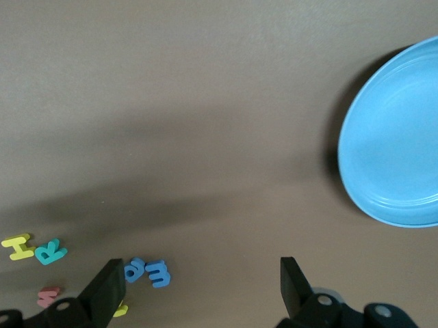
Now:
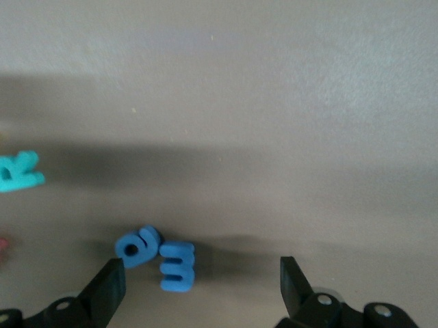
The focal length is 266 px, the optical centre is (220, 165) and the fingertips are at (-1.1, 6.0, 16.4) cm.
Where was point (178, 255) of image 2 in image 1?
[156, 268]
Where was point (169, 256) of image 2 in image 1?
[151, 270]
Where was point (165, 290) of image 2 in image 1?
[156, 287]
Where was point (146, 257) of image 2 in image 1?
[139, 275]
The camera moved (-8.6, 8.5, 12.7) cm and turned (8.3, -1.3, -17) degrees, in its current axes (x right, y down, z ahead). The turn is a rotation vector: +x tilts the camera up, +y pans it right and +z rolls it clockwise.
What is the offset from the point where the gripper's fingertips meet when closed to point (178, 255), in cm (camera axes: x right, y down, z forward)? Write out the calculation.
In image 1: (156, 268)
Lens distortion: small
With the camera's turn undone = (156, 268) rotated by (-8.3, 1.3, 17) degrees = (124, 289)
Disparity in x = 124 - 178 = -54 px
Pixels from centre = 124 - 220 = -96 px
Depth = (focal length · move right - pixels from centre · move ahead) / disparity = (266 · (-8.6) - (-96) · 12.7) / (-54) = (-2287.6 - (-1219.2)) / (-54) = -1068.4 / (-54) = 19.8 cm
Right of the camera = (x - centre x) · depth / focal length = (178 - 220) · 19.8 / 266 = -3.1 cm
Down from the camera = (y - centre y) · depth / focal length = (255 - 165) · 19.8 / 266 = 6.7 cm
Offset = (right, down, depth) - fingertips = (-3.1, 6.7, 19.8) - (-1.1, 6.0, 16.4) = (-2.0, 0.7, 3.4) cm
Between the fingers? no
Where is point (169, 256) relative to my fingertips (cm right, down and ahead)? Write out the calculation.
In image 1: (151, 270)
Lens distortion: small
With the camera's turn undone = (151, 270) rotated by (-8.3, 1.3, 17) degrees = (118, 290)
Disparity in x = 118 - 169 = -51 px
Pixels from centre = 118 - 220 = -102 px
Depth = (focal length · move right - pixels from centre · move ahead) / disparity = (266 · (-8.6) - (-102) · 12.7) / (-51) = (-2287.6 - (-1295.4)) / (-51) = -992.2 / (-51) = 19.5 cm
Right of the camera = (x - centre x) · depth / focal length = (169 - 220) · 19.5 / 266 = -3.7 cm
Down from the camera = (y - centre y) · depth / focal length = (256 - 165) · 19.5 / 266 = 6.7 cm
Offset = (right, down, depth) - fingertips = (-3.7, 6.7, 19.5) - (-1.1, 6.0, 16.4) = (-2.6, 0.7, 3.1) cm
Between the fingers? no
